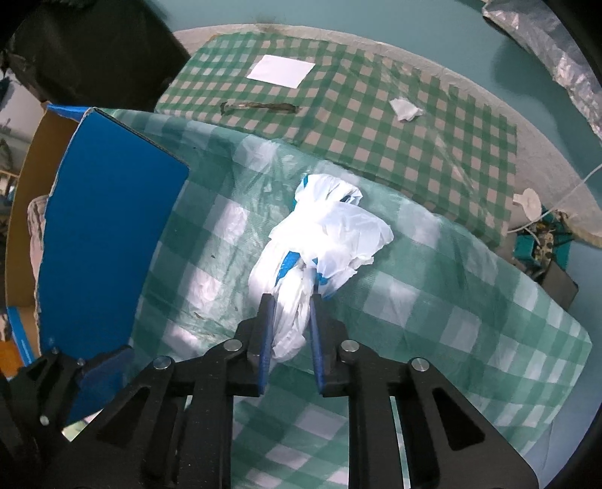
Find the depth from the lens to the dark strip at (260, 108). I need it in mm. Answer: 555
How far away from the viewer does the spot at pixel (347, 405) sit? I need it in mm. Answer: 144
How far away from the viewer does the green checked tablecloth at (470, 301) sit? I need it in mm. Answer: 132
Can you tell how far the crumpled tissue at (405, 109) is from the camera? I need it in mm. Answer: 462
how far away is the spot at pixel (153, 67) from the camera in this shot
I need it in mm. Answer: 687
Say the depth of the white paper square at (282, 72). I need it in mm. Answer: 554
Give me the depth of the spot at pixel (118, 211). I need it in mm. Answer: 129
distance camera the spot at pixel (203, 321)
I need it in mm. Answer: 171
